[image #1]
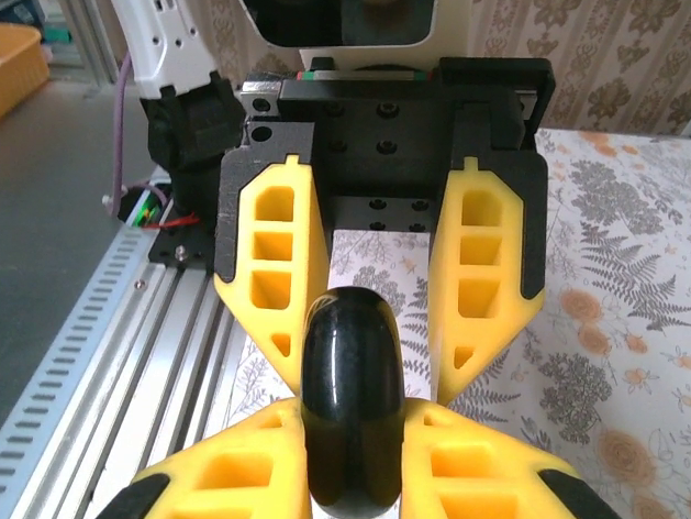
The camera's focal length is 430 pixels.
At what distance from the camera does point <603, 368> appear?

14.8 in

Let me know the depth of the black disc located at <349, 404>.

3.0 in

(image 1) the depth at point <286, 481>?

2.5 in

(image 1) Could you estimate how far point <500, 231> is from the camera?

4.4 in

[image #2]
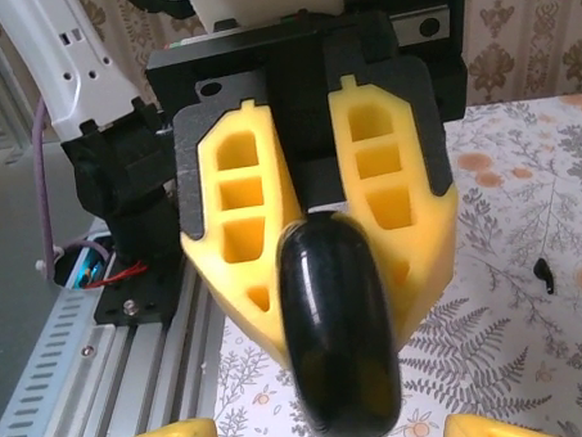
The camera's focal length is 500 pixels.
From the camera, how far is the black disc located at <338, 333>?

3.4 in

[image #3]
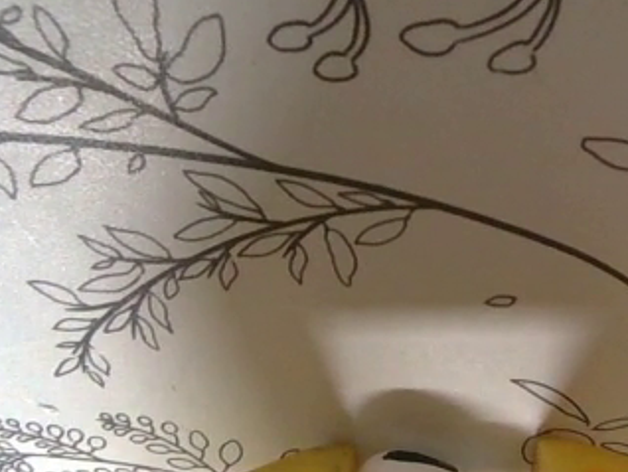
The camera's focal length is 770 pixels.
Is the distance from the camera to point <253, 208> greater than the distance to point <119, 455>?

No

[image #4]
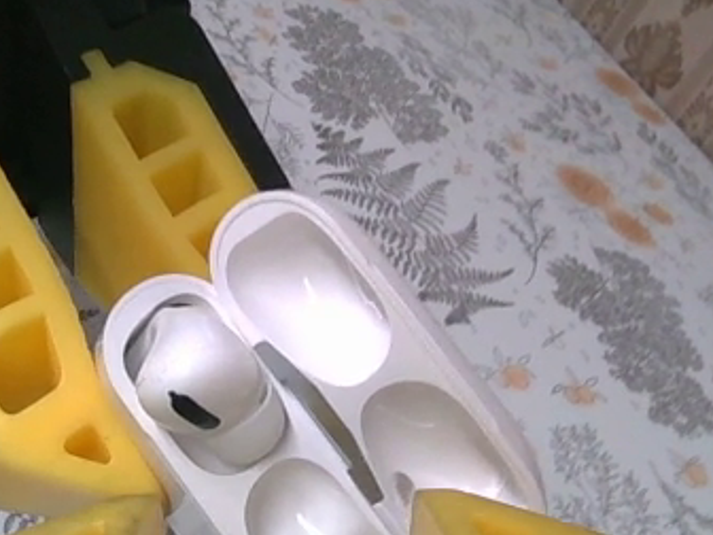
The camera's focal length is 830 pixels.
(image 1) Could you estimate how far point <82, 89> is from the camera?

27.3 in

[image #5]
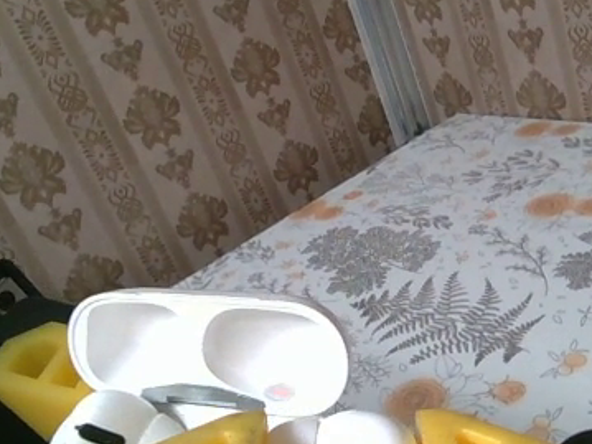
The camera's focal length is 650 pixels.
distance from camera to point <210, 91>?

30.0 in

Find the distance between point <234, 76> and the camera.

30.5 in

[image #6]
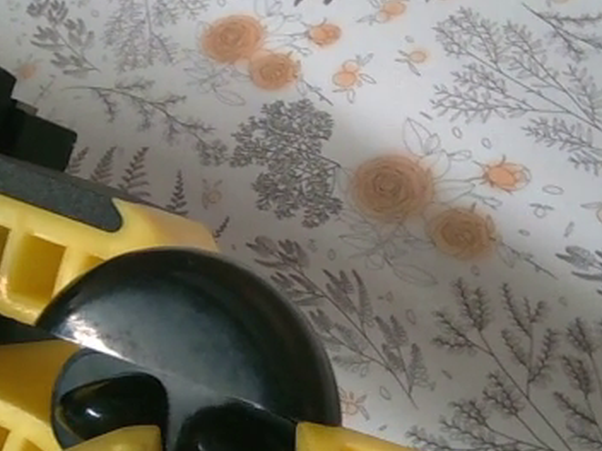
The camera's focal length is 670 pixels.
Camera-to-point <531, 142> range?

13.6 in

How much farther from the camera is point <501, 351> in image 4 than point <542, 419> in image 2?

4.3 in

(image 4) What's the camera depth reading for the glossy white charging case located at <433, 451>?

4.4 in

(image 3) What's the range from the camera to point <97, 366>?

3.4 in

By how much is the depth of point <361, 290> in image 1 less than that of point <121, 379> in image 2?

12.2 in

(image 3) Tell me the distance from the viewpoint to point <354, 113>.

2.5 in

